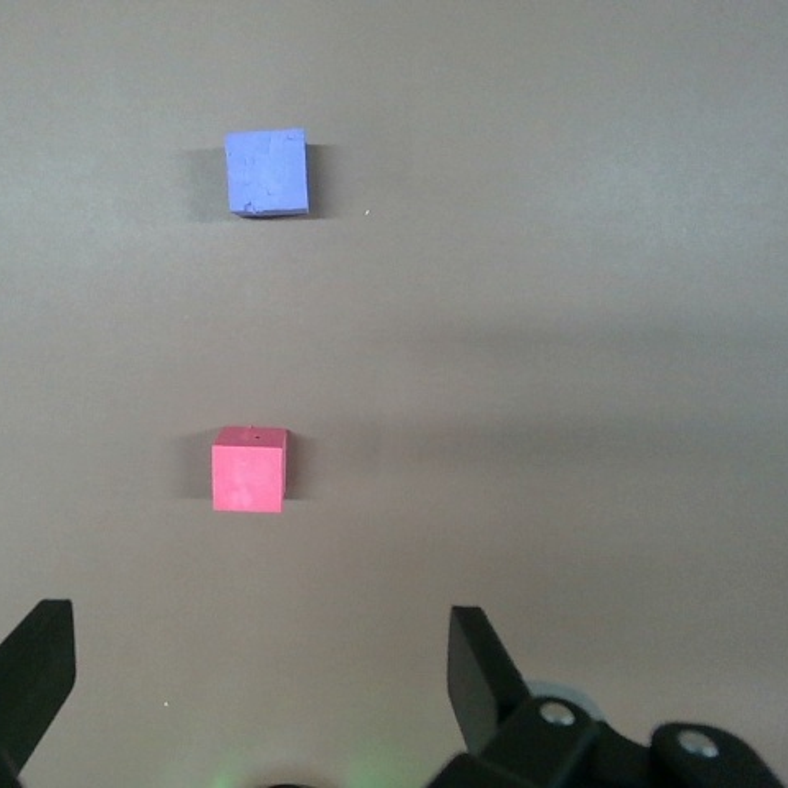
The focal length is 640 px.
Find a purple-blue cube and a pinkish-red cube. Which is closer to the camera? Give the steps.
Purple-blue cube: pixel (268, 171), depth ≈ 48.9 cm
Pinkish-red cube: pixel (247, 468), depth ≈ 54.4 cm
Compare the depths: 48.9 < 54.4
Closer to the camera: purple-blue cube
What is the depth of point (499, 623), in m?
0.632
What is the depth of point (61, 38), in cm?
52.7
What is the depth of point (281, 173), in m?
0.489
